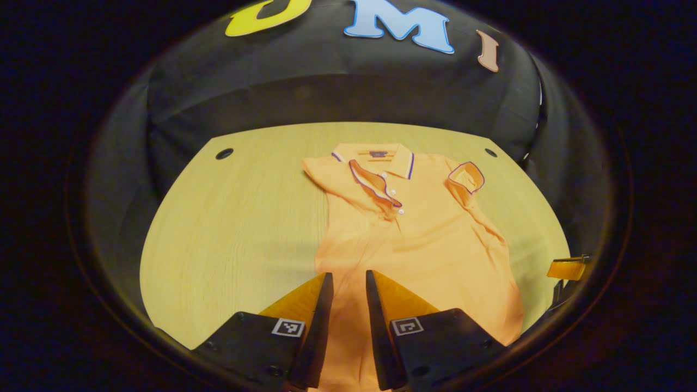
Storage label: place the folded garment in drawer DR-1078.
Prompt: Does the surface at (456, 217) sit beyond the 50 centimetres mark from the camera? Write 1 for yes and 0 for no.
Response: 0

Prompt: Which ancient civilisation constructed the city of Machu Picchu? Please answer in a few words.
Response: The Inca civilisation

Prompt: what depth is the pale wooden desk at (233, 228) at
Response: about 23 centimetres

Prompt: From where the camera is, is the orange polo shirt at (414, 239) the more distant one compared to the surface at (332, 167)? Write 1 for yes and 0 for no.
Response: 0

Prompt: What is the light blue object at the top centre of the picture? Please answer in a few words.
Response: A letter M

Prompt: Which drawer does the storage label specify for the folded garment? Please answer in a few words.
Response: Drawer DR-1078

Prompt: how far away is the orange polo shirt at (414, 239) from the pale wooden desk at (233, 228)
Response: about 27 centimetres

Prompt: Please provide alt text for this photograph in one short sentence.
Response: A robotic gripper is positioned over an orange shirt laid on a pale wooden surface.

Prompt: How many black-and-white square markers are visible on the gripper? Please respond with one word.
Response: Two

